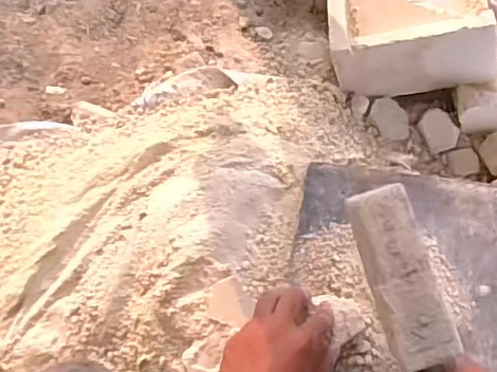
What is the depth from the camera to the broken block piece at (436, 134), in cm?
76.5
